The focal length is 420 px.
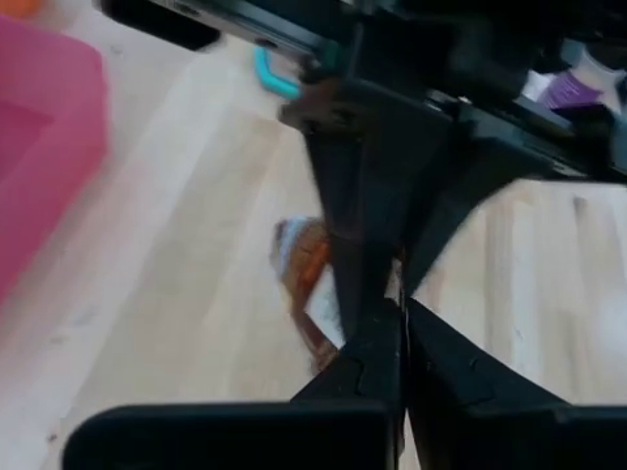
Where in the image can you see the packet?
(307, 290)

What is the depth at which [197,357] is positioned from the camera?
252mm

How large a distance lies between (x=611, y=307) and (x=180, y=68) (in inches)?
16.29

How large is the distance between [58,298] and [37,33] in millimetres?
155

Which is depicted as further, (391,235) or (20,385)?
(20,385)

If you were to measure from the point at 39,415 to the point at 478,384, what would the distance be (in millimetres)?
239

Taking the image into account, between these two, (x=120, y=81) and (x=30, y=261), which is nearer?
(x=30, y=261)

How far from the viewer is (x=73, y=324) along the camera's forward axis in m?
0.25

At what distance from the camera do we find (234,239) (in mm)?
294

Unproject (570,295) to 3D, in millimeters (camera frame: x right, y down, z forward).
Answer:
(211, 50, 326)

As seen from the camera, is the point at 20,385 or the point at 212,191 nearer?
the point at 20,385

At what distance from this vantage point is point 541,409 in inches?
1.48

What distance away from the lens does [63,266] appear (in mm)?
264

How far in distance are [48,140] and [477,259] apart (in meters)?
0.29

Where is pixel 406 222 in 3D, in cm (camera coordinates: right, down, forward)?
(2.9, -0.4, 13.0)

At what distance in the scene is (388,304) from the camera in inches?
3.92

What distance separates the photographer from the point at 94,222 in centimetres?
28.2

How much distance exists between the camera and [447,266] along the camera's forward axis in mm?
317
